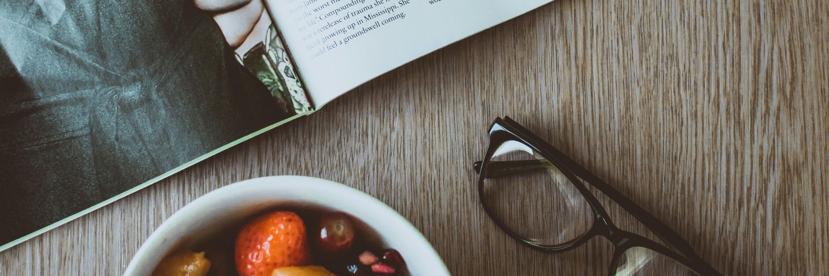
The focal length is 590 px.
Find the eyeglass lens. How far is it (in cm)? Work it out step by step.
Pixel: (534, 196)
Endpoints: (490, 159), (580, 235)
Apparent size = √((580 - 490)² + (235 - 159)²) = 118 px
Real size ≈ 4.6 cm
Distance = focal length · real size / apparent size = 590 · 4.6 / 118 = 23.0 cm
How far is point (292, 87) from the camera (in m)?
0.224
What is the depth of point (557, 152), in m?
0.223
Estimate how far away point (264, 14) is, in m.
0.224
